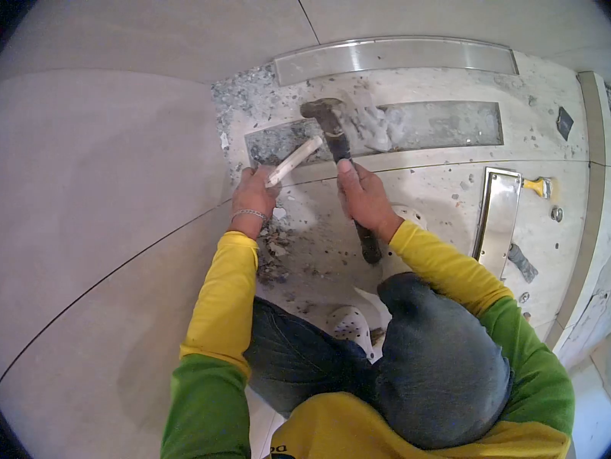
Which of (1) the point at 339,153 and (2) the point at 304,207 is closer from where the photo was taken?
(1) the point at 339,153

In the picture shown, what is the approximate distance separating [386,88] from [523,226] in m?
0.51

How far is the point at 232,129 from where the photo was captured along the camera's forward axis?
0.51 metres

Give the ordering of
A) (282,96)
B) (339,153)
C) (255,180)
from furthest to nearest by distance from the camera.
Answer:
(282,96) → (255,180) → (339,153)

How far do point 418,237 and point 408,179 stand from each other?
19.0cm

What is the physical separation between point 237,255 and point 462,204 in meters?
0.48

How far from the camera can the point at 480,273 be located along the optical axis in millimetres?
276

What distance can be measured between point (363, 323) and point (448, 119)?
21.92 inches

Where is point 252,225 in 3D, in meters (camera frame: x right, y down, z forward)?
(-0.086, -0.006, 0.375)

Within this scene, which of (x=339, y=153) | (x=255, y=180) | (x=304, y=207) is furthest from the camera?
(x=304, y=207)

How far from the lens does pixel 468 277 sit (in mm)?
280

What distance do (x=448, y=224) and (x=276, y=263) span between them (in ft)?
1.44

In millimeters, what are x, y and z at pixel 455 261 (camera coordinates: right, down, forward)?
(222, 47, 297)

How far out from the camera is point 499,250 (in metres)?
0.43

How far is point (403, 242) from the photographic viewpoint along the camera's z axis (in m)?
0.33

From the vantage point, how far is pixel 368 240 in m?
0.43

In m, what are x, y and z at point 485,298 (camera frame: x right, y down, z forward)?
(0.259, 0.100, 0.257)

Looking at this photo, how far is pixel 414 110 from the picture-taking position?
444 millimetres

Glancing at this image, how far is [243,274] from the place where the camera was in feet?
1.11

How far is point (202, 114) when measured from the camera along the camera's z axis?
453 mm

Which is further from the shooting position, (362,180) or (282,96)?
(282,96)

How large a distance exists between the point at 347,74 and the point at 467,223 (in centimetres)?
43.1
